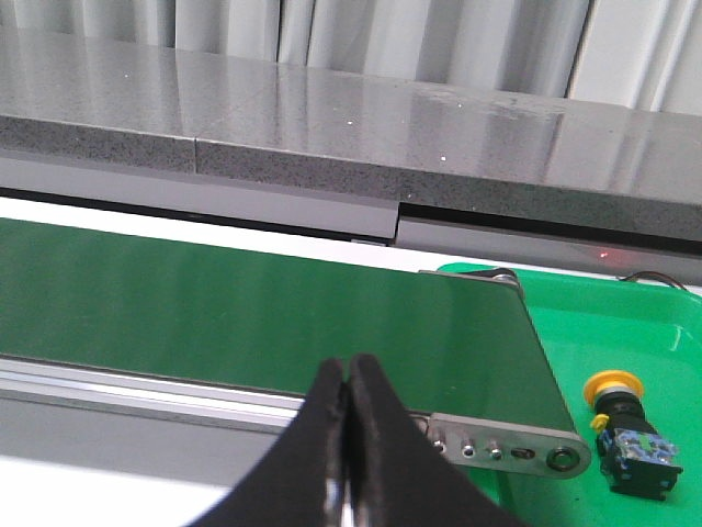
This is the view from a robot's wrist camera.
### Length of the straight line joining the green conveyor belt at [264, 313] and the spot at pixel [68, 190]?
I'd say 38.8cm.

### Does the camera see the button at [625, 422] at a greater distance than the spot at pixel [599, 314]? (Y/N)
N.

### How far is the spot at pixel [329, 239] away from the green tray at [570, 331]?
I'd say 26.6cm.

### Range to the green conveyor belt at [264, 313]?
About 34.0cm from the camera.

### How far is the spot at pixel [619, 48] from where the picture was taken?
It's roughly 108.6cm from the lens.

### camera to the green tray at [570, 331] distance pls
The depth is 48.8cm.

